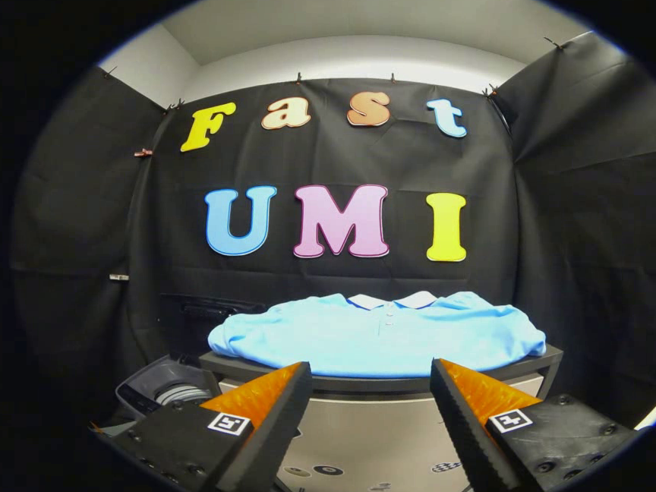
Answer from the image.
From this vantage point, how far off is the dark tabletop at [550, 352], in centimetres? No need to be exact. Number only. 15
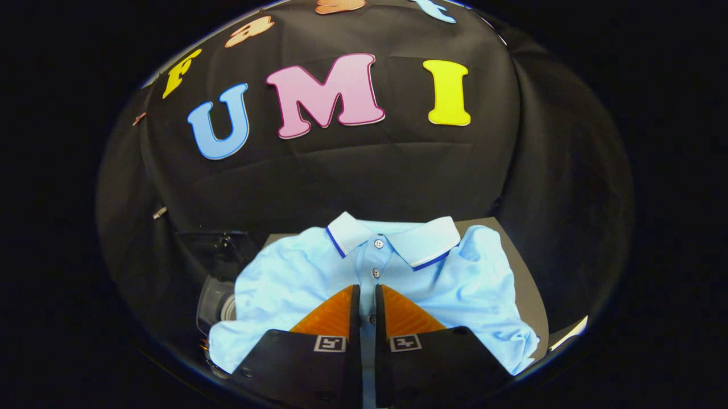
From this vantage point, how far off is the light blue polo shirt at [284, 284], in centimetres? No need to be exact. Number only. 17
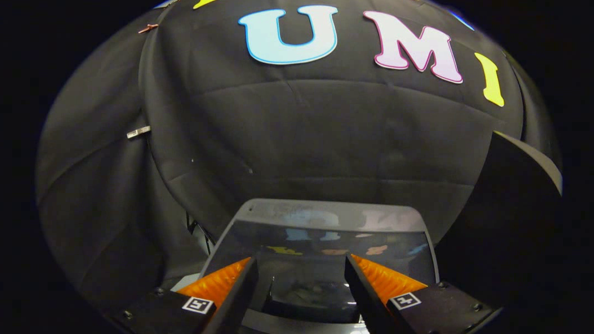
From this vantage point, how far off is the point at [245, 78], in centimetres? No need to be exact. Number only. 50
